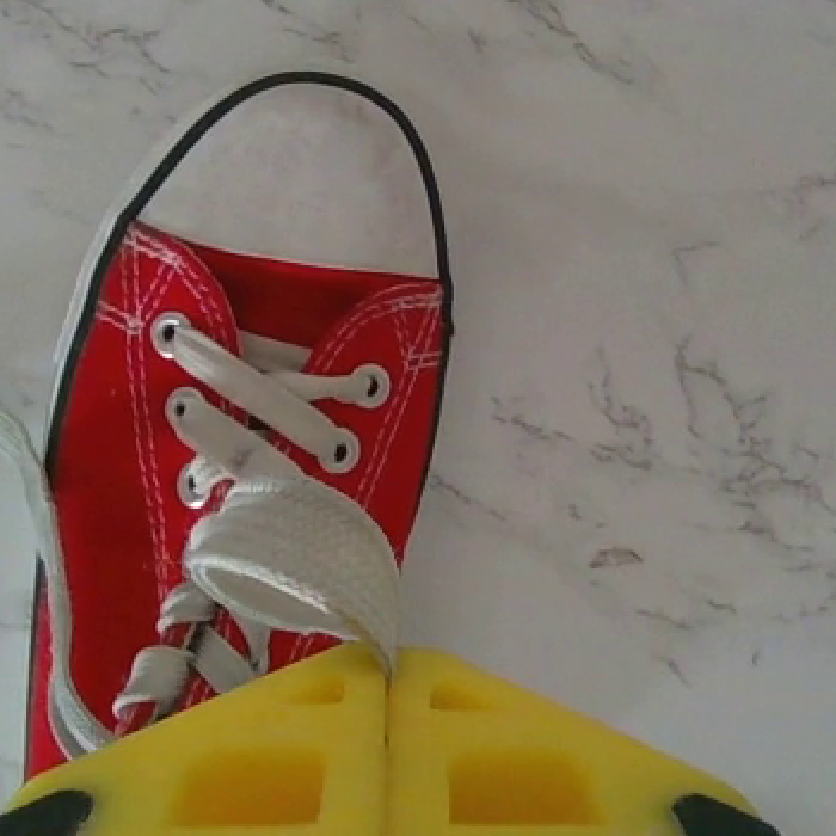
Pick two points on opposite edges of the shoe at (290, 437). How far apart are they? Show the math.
Real span ~ 8.4 cm
Opposite edges: (53, 408), (430, 455)
Span in pixels = sqrt((430 - 53)**2 + (455 - 408)**2) = 380 px
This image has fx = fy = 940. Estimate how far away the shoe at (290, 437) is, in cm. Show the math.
Distance = focal length * real span / span in pixels = 940 * 8.4 / 380 = 20.8 cm
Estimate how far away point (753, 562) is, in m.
0.258
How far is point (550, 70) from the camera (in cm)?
26.6
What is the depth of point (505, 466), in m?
0.250
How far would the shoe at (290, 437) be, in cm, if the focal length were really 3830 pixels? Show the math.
Distance = focal length * real span / span in pixels = 3830 * 8.4 / 380 = 84.7 cm
